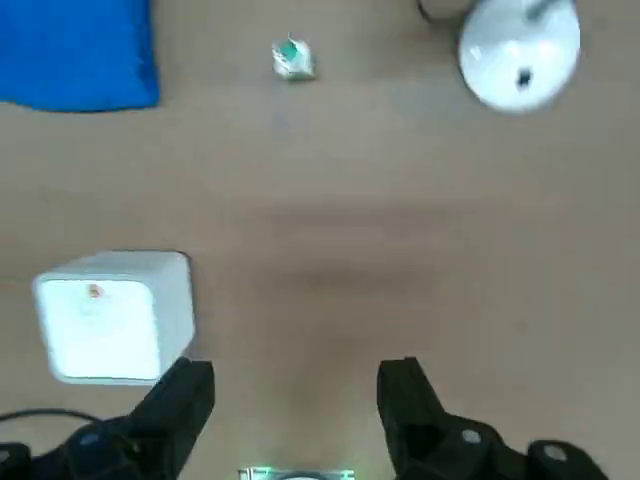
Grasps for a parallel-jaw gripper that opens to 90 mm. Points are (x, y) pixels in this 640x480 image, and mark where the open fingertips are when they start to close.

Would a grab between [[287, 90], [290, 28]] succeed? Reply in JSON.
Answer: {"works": true}

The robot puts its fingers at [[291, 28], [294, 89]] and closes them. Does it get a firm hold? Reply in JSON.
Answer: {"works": true}

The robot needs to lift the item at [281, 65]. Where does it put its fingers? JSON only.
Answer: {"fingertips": [[291, 35], [295, 82]]}

